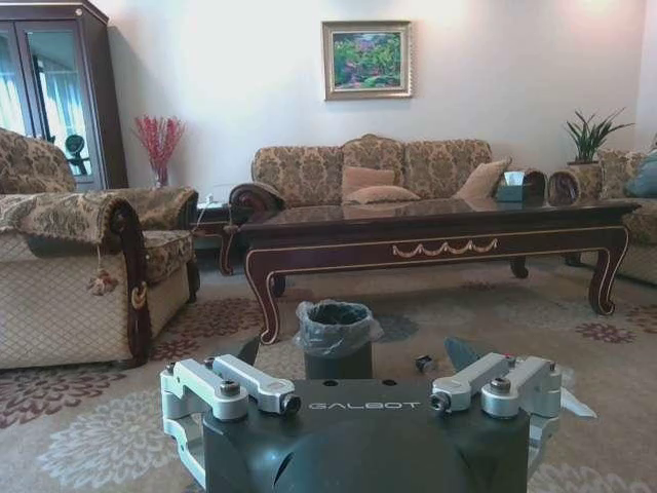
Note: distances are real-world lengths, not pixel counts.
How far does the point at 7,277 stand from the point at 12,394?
0.404 m

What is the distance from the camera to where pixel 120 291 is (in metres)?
1.472

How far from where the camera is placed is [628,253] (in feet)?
7.397

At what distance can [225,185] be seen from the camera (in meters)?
3.641

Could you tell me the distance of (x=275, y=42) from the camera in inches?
138.10

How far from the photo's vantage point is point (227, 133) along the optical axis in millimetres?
3600

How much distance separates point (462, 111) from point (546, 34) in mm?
1030

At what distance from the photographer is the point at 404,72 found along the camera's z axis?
11.875 ft

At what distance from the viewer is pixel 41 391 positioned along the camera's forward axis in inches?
54.88

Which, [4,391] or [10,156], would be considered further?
[10,156]

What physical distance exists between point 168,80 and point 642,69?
14.266 feet

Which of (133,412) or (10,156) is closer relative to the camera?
(133,412)

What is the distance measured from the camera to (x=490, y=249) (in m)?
1.730

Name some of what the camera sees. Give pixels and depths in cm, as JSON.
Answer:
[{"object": "trash bin", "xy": [337, 340], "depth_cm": 116.5}]

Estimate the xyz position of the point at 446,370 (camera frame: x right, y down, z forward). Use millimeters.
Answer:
(402, 412, 1405)

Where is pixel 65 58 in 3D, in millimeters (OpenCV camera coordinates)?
(-2028, -1482, 3060)

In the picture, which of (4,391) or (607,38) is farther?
(607,38)

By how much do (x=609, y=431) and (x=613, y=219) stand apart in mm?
1071
